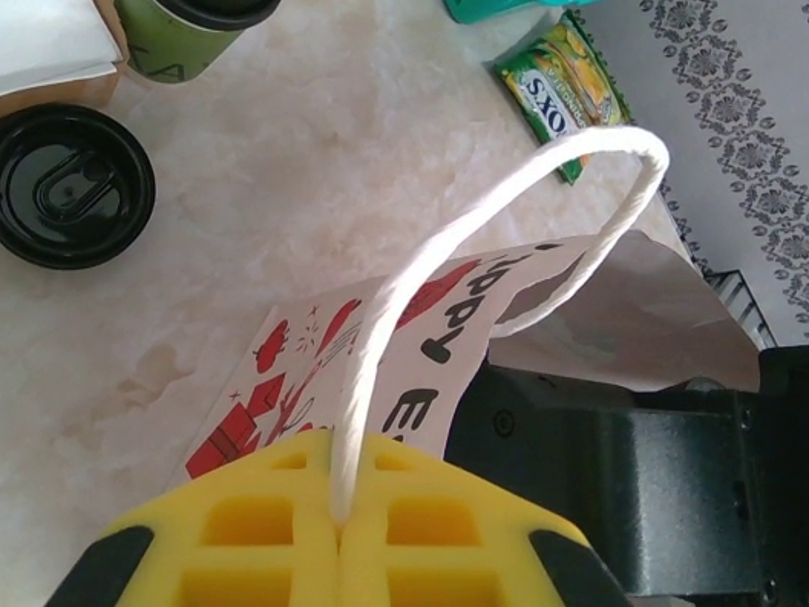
[request] Of left or right, which half of the picture contains the black lid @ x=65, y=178?
[reply] Left
[request] Moving the black lid away from the photo's centre by pushing: which side is the pusher on, right or left?
[reply] Right
